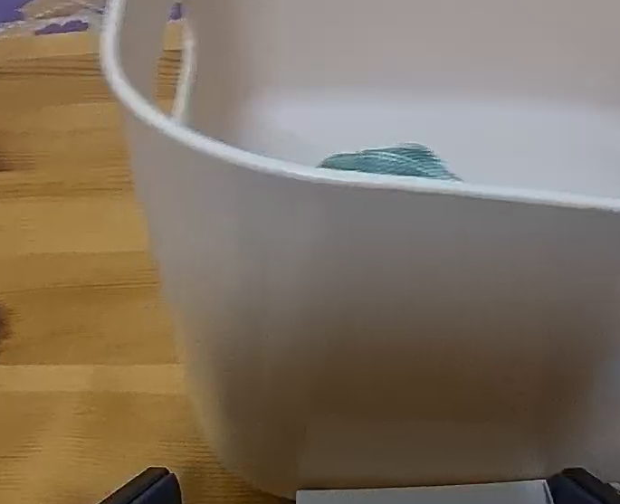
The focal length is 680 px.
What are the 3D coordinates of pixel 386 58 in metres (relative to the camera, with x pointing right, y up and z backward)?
(0.031, 0.083, -0.279)

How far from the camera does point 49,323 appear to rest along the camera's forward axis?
0.687 feet

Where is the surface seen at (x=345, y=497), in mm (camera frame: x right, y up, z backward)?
(7, -52, -136)

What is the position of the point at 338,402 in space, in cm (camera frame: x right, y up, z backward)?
(0.5, -2.6, -11.7)

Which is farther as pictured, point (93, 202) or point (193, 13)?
point (93, 202)

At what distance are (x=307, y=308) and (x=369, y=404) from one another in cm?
2.9

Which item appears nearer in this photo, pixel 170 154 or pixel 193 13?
pixel 170 154

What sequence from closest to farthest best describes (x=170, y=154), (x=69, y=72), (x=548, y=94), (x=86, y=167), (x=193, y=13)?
1. (x=170, y=154)
2. (x=193, y=13)
3. (x=86, y=167)
4. (x=548, y=94)
5. (x=69, y=72)

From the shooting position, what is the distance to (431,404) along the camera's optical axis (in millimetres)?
116

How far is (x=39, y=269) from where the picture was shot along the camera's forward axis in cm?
22.5

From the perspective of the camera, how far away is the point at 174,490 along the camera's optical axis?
13.4 centimetres

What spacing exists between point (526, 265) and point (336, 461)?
0.220ft

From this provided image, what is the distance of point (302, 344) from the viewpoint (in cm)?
10.4

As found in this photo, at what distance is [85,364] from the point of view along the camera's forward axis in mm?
199

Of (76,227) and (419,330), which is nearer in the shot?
(419,330)

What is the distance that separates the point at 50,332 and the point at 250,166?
153mm

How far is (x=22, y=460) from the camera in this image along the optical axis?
0.572 ft

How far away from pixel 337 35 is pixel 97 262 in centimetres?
13.2

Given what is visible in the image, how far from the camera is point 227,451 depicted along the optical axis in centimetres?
15.1

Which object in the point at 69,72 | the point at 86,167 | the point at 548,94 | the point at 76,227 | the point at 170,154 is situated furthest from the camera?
the point at 69,72

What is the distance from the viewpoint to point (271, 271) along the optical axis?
3.66 inches

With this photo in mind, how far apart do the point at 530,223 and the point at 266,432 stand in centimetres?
7.3

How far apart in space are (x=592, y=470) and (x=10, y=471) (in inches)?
6.08
